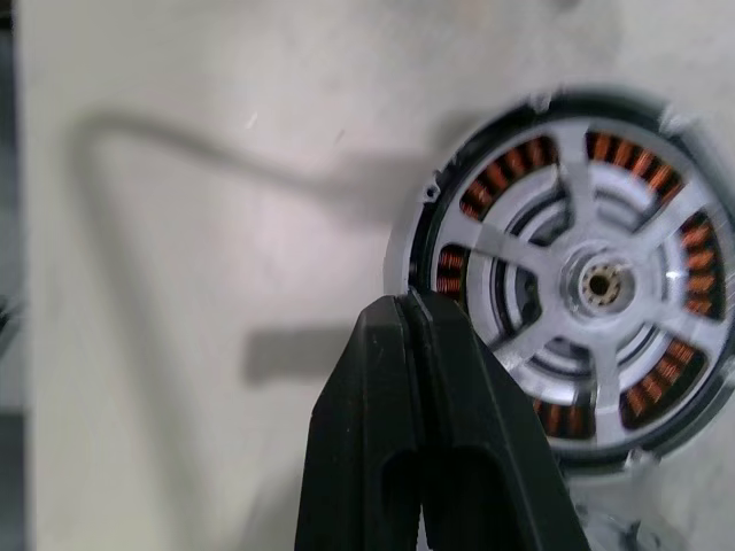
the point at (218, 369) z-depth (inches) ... 5.1
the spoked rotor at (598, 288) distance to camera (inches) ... 4.8
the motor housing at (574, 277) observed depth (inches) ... 4.8
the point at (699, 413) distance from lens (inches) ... 5.0
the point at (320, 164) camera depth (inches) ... 5.5
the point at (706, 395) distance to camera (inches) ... 5.0
